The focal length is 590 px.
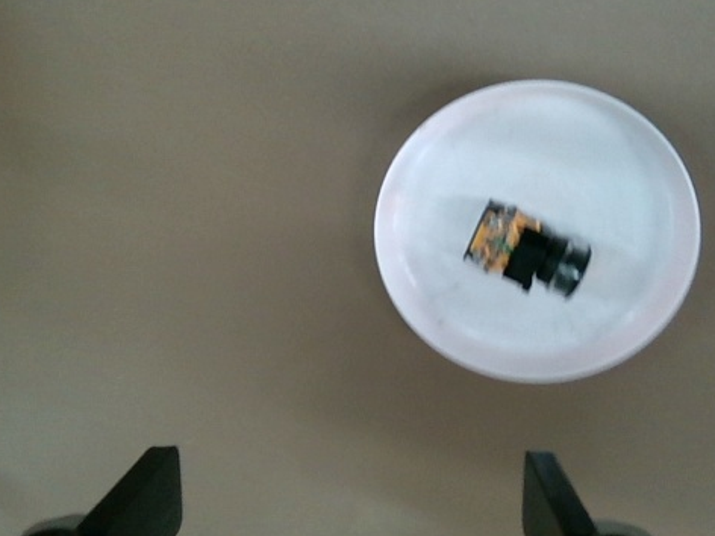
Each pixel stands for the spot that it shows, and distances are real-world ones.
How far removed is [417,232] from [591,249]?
0.104 metres

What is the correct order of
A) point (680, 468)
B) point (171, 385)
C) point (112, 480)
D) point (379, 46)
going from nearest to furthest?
point (379, 46) → point (680, 468) → point (171, 385) → point (112, 480)

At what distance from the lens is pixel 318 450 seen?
46.3cm

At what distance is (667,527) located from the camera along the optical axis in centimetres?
40.0

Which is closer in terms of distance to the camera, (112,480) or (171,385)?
(171,385)

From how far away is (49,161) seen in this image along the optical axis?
0.429 m

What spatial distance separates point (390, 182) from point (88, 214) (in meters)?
0.234

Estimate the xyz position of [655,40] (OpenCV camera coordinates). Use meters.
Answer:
(0.155, -0.119, 0.291)

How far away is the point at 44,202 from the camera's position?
44.5 centimetres

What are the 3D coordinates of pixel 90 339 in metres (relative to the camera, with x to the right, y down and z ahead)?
(-0.214, 0.058, 0.486)

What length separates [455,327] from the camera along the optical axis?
15.02 inches

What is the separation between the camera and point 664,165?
30.3 cm

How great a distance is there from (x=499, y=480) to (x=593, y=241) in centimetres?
19.7

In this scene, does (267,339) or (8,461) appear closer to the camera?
(267,339)

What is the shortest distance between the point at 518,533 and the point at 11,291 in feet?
1.452

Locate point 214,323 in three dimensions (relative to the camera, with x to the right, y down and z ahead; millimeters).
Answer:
(-106, 41, 444)

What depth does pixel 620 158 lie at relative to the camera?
31.1 cm

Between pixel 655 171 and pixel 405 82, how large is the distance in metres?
0.148

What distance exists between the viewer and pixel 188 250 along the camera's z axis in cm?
42.5

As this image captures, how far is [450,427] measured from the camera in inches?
16.54

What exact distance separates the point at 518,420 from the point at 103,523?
0.330 meters

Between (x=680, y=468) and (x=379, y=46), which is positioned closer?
(x=379, y=46)

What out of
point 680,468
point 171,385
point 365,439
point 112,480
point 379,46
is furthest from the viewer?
point 112,480
